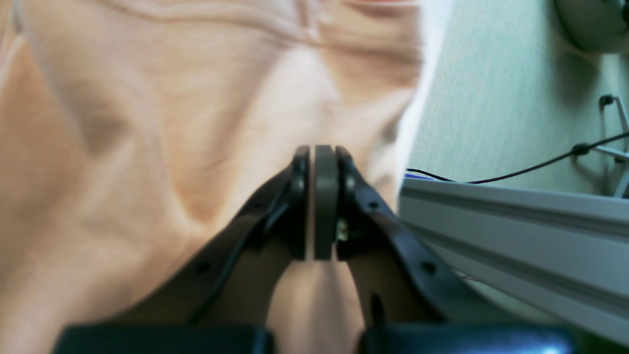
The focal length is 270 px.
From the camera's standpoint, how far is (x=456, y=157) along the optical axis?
105.4cm

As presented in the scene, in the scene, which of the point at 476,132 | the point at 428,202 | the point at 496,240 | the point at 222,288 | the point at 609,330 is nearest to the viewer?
the point at 222,288

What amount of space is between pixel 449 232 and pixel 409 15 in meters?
0.139

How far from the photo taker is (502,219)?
15.9 cm

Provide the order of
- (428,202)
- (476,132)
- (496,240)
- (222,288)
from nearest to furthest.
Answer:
(222,288), (496,240), (428,202), (476,132)

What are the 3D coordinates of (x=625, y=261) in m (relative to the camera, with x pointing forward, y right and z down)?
(0.109, 0.128, 0.034)

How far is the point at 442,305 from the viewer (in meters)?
0.052

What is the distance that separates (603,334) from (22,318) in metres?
0.232

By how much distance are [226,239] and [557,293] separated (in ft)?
0.507

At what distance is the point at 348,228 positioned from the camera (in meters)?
0.094

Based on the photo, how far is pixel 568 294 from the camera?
4.82 inches

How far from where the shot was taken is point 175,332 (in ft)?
0.129

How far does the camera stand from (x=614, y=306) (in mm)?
107

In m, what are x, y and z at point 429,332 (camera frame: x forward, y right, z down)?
(0.039, 0.016, 0.023)

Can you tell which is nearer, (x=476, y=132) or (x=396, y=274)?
(x=396, y=274)

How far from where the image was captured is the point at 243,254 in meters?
0.067

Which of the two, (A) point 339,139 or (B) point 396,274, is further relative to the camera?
(A) point 339,139

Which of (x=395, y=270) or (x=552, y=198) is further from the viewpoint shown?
(x=552, y=198)

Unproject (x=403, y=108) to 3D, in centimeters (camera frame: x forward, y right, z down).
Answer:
(14.5, 4.5, -3.9)

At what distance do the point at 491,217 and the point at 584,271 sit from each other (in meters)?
0.051

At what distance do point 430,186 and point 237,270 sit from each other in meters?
0.187

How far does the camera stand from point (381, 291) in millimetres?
75

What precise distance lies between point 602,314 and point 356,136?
0.430 feet
